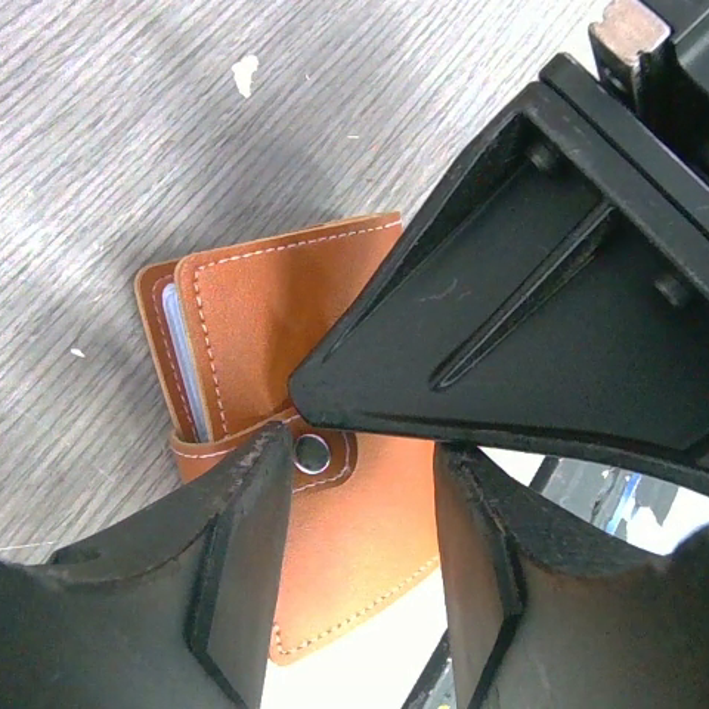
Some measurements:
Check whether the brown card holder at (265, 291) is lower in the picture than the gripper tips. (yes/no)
no
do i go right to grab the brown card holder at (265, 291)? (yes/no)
no
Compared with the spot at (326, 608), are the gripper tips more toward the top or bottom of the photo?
top
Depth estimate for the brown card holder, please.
approx. 14.4 cm
